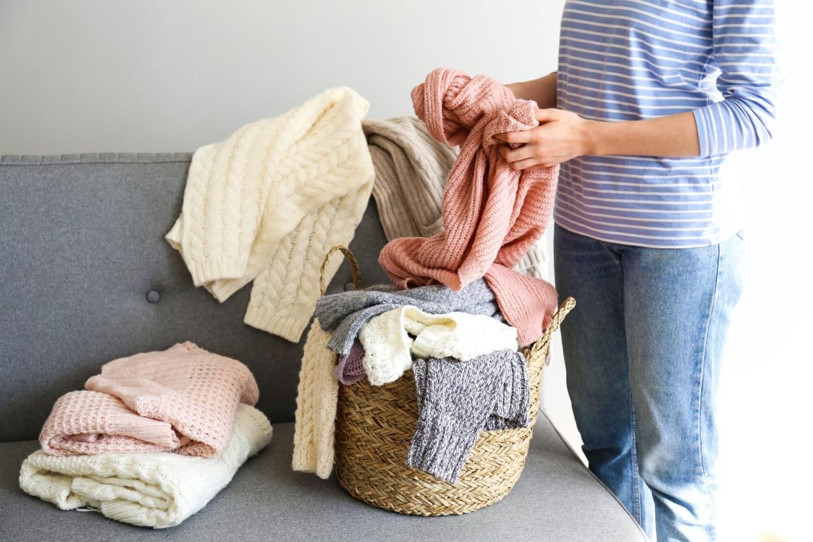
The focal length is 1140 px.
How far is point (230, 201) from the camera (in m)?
2.350
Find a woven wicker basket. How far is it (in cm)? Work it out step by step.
Location: (393, 431)
Opposite edges: (338, 446), (530, 436)
Span in the image = sqrt((530 - 338)^2 + (446 - 436)^2) = 192 px
Real span ≈ 34.5 cm
Distance = focal length * real span / span in the image = 1140 * 34.5 / 192 = 204.8 cm
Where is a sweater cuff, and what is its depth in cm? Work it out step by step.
Location: (276, 323)
Opposite edges: (245, 315), (304, 329)
Span in the image = sqrt((304 - 245)^2 + (329 - 315)^2) = 61 px
Real span ≈ 12.7 cm
Distance = focal length * real span / span in the image = 1140 * 12.7 / 61 = 237.3 cm
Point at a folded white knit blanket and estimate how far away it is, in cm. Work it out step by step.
Location: (144, 477)
Opposite edges: (27, 491), (268, 440)
Span in the image = sqrt((268 - 27)^2 + (491 - 440)^2) = 246 px
Real span ≈ 43.6 cm
Distance = focal length * real span / span in the image = 1140 * 43.6 / 246 = 202.0 cm
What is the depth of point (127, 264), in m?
2.345
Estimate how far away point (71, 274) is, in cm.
231.0
